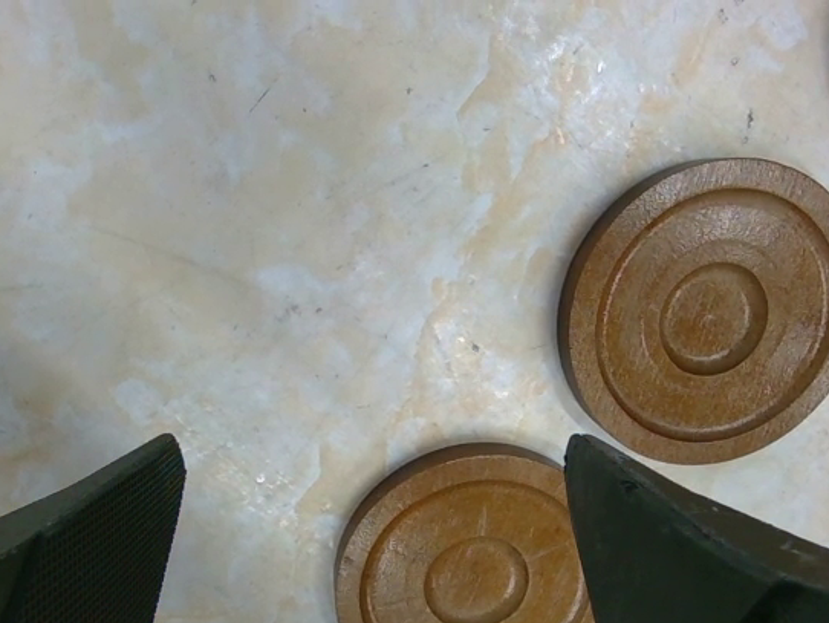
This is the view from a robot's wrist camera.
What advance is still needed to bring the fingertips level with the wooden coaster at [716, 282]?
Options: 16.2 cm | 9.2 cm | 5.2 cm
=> 9.2 cm
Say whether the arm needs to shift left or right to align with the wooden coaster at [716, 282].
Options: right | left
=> right
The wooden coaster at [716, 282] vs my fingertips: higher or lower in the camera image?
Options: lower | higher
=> higher
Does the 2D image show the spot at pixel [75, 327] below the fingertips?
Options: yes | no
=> no
